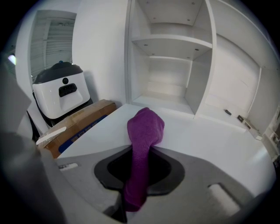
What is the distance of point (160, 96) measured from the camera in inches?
13.66

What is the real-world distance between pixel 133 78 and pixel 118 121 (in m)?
0.169

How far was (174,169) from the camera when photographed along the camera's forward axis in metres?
0.042

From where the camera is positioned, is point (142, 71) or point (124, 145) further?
point (142, 71)

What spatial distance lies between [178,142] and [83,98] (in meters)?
0.771

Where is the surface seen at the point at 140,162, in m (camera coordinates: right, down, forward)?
(0.000, 0.069, 0.080)

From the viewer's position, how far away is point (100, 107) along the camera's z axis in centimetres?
43.1

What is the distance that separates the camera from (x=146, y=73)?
0.346 meters

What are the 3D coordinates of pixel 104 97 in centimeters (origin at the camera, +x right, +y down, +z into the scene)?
(-41.9, -17.2, 69.9)

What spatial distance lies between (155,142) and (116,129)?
103 mm

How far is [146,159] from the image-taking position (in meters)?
0.083

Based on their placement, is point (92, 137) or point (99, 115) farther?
point (99, 115)

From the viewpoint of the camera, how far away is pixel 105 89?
63.0cm

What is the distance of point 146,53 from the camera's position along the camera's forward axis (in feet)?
0.909

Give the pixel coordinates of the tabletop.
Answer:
(210, 140)

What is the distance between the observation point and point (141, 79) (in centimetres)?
30.4

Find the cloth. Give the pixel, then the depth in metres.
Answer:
(144, 130), 0.102 metres

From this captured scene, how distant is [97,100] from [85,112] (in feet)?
1.619

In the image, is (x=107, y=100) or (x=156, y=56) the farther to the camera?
(x=107, y=100)
